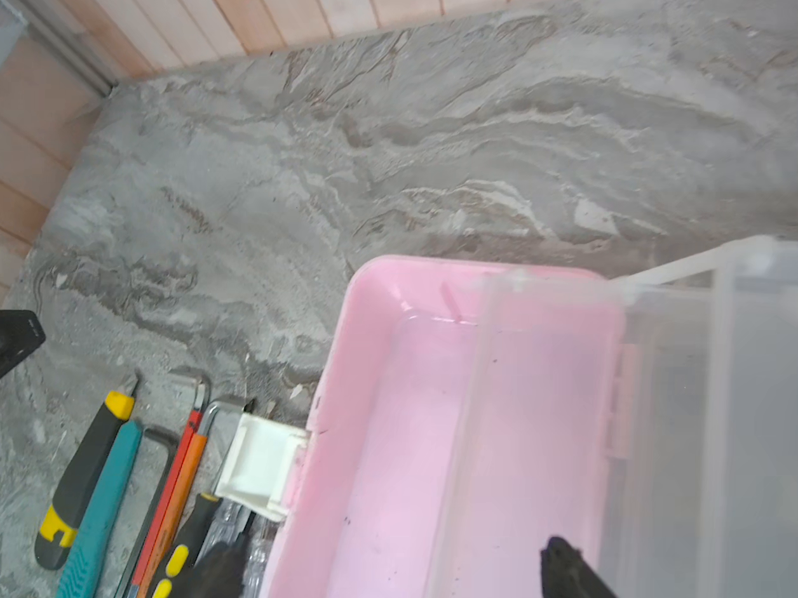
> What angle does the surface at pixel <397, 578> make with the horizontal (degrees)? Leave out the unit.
1
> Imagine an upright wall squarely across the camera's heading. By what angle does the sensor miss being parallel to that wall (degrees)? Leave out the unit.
58
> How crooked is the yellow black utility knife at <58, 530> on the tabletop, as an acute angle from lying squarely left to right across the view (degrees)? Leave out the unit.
75
